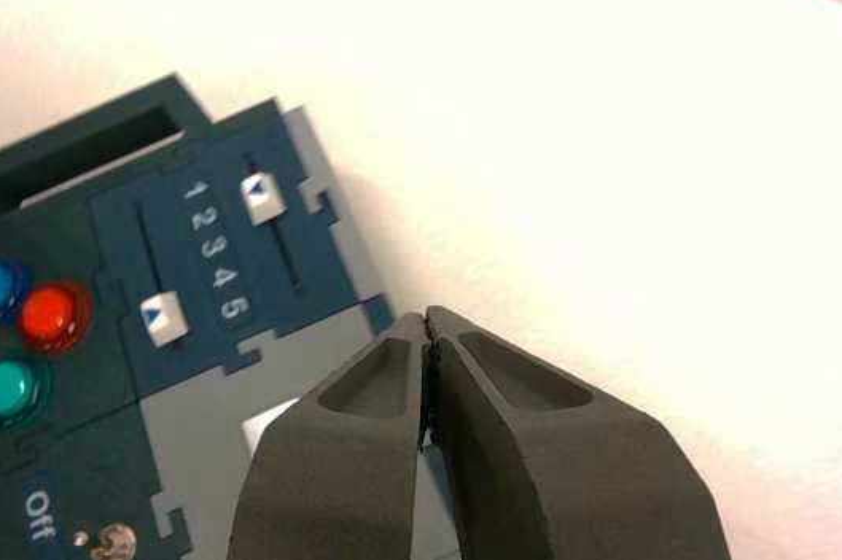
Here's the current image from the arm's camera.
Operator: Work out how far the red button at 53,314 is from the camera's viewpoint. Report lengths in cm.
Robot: Around 28.4cm.
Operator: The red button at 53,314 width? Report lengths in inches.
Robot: Looks like 1.1in.
